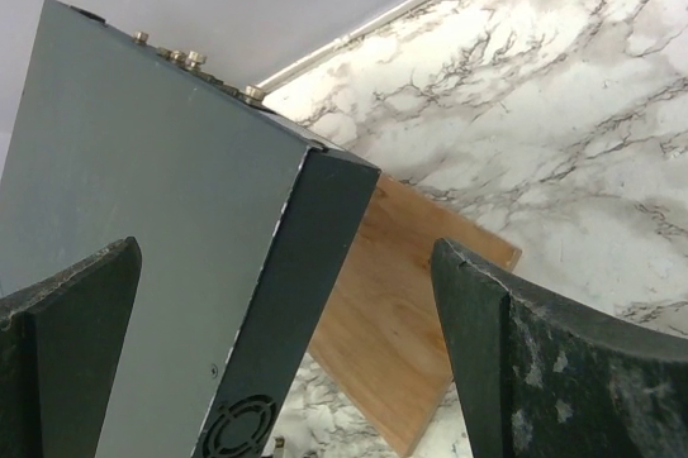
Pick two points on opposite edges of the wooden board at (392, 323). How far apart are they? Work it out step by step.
Real span ≈ 21.8 cm
Edges: (351, 399), (452, 213)
Span in the image = √((452 - 351)² + (399 - 213)²) = 212 px
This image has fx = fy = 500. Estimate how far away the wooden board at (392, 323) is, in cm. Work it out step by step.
Depth = focal length · real span / span in the image = 500 · 21.8 / 212 = 51.4 cm
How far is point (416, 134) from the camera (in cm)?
53.3
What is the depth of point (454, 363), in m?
0.128
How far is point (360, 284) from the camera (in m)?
0.532
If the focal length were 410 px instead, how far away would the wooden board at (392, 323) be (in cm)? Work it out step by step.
Depth = focal length · real span / span in the image = 410 · 21.8 / 212 = 42.2 cm
